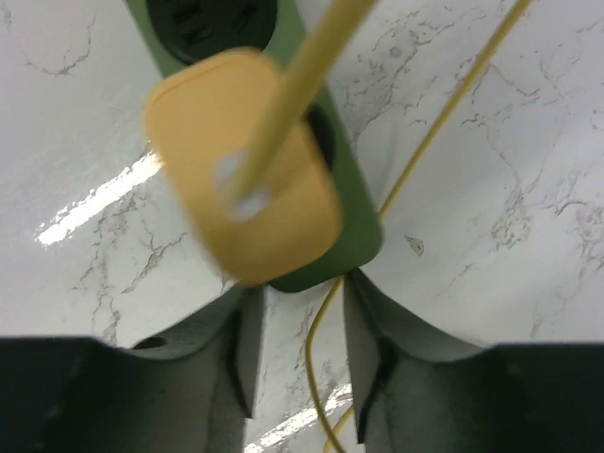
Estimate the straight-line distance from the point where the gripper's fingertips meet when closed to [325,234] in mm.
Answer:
76

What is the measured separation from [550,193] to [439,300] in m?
0.067

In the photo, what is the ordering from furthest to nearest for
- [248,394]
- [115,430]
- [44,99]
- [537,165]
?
[537,165], [44,99], [248,394], [115,430]

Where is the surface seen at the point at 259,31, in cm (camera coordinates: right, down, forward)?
(-1.4, -5.8, 10.8)

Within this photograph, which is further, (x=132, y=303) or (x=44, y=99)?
(x=132, y=303)

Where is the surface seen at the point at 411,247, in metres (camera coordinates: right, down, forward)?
(0.045, 0.009, 0.160)

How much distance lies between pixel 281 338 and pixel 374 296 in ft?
0.237

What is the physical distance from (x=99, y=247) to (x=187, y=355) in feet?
0.358

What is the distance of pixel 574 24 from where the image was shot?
144mm

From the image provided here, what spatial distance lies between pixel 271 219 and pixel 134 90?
99 mm

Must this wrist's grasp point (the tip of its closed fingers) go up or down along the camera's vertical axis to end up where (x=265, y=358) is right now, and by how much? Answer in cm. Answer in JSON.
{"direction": "down", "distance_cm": 4.0}

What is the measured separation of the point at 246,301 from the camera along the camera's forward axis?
0.344 feet

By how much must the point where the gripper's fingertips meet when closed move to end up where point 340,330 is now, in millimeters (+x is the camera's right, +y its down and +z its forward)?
(16, 28, 18)

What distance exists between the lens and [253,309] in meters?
0.114

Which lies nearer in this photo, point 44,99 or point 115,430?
point 115,430

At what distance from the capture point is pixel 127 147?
0.464 ft

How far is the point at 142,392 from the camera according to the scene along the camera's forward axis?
0.153ft

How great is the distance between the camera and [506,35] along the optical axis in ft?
0.467

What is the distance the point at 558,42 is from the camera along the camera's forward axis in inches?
5.70

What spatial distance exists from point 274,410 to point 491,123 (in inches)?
6.30

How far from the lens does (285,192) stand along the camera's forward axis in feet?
0.233

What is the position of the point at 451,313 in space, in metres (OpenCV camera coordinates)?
(0.066, 0.040, 0.170)

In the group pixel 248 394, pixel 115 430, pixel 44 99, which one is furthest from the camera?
pixel 44 99

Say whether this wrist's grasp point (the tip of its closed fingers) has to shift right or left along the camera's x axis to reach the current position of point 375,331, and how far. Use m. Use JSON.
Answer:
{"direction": "right", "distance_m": 0.017}

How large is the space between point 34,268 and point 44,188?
1.34 inches

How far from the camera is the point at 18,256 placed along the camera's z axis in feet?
0.485
